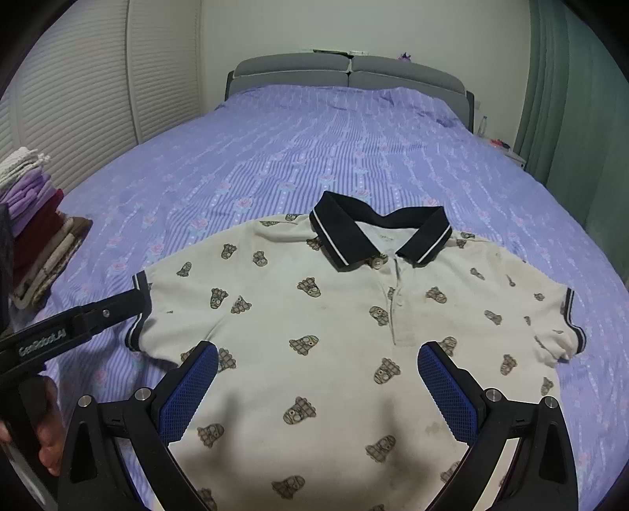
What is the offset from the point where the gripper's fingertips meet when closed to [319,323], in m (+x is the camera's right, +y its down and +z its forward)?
(0.001, 0.006, 0.063)

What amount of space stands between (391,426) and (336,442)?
0.130 ft

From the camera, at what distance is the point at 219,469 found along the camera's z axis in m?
0.11

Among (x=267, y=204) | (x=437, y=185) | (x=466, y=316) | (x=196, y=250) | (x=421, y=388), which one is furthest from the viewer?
(x=437, y=185)

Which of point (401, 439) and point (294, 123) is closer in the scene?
point (401, 439)

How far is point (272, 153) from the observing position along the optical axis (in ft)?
1.40

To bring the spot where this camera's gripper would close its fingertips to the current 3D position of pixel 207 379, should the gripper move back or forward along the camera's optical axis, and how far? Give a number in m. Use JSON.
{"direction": "back", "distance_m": 0.034}

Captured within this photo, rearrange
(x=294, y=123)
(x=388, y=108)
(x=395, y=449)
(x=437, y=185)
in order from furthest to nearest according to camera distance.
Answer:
(x=388, y=108), (x=294, y=123), (x=437, y=185), (x=395, y=449)

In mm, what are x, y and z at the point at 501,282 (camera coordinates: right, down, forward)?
(214, 13, 224)

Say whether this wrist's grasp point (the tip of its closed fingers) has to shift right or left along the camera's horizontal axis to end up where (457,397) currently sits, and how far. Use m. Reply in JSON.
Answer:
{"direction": "right", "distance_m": 0.050}

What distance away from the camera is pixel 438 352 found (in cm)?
9.5

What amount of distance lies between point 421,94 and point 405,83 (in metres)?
0.45

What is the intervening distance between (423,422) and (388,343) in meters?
0.07

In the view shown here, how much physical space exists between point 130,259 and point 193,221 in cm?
9.8

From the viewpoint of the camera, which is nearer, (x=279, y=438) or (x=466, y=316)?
(x=279, y=438)

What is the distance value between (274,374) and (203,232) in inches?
7.43

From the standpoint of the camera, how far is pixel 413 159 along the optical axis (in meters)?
0.44

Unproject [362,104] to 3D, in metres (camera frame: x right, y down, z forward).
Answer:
(0.214, -0.799, 0.958)

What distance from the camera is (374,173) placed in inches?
14.58

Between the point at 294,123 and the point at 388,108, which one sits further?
the point at 388,108

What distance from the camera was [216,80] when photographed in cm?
153.3

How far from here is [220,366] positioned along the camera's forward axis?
159mm

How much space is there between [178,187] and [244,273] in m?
0.25

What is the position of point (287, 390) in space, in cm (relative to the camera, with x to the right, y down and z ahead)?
(-2.1, 8.3, 15.3)

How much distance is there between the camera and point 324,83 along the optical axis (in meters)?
1.28

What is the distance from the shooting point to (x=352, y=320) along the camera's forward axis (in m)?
0.20

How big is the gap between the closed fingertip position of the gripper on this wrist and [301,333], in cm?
5.9
